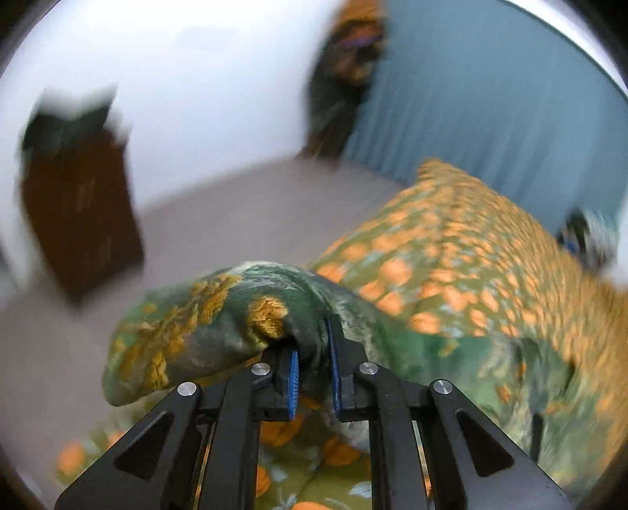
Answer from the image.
- nearer of the surface at (389, 173) and the surface at (161, 237): The surface at (161, 237)
- farther of the surface at (252, 246) and the surface at (325, 97): The surface at (325, 97)
- the surface at (448, 285) depth estimate: 15 in
- the surface at (511, 303) or the surface at (448, 162) nearer camera: The surface at (511, 303)
